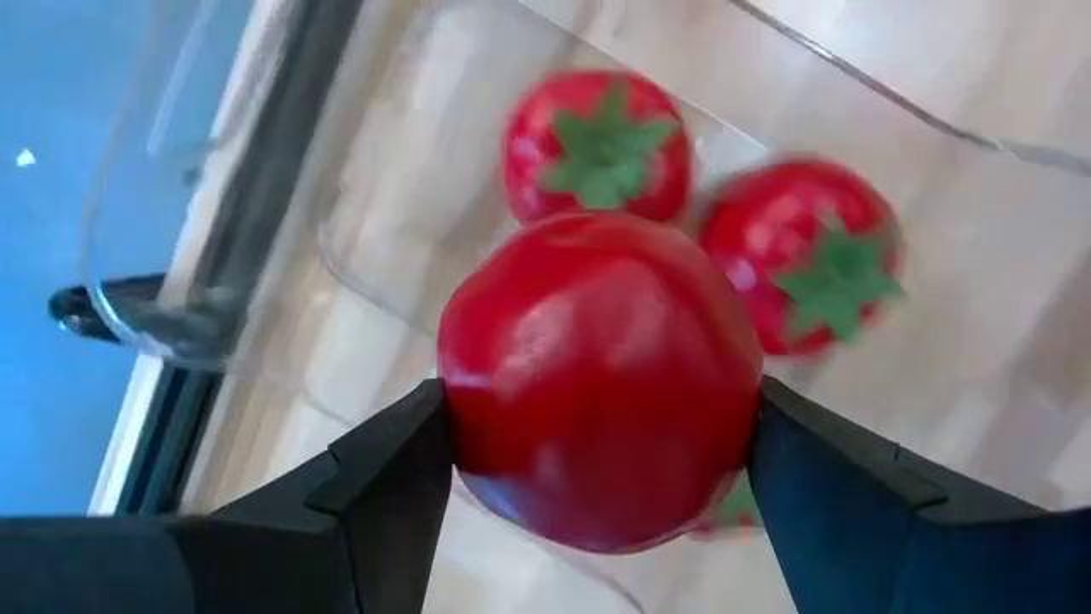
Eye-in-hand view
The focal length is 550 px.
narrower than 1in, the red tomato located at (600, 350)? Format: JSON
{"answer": false}
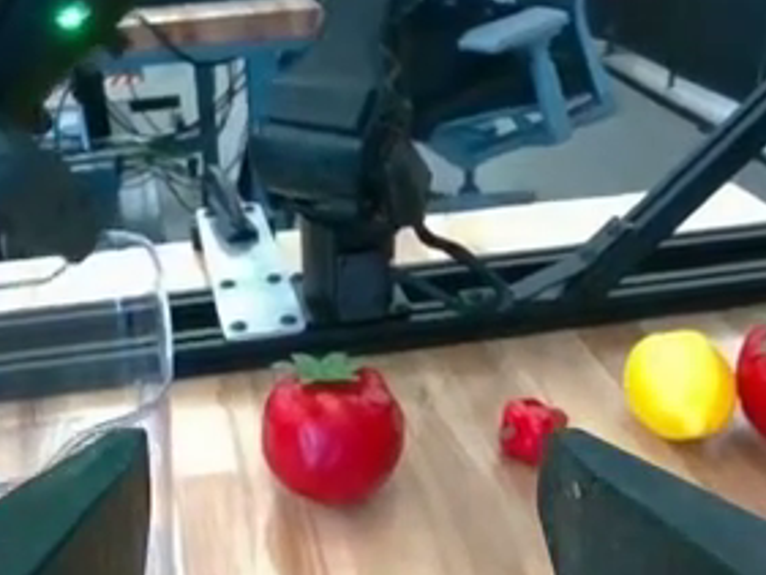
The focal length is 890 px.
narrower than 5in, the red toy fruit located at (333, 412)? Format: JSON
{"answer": true}
